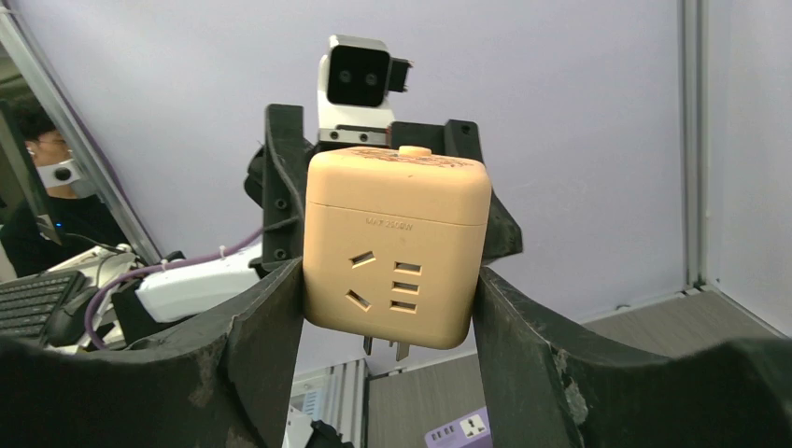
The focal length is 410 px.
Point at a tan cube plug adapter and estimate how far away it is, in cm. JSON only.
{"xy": [397, 203], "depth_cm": 11.8}
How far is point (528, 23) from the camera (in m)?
0.65
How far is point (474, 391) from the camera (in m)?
0.74
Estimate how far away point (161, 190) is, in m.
0.73
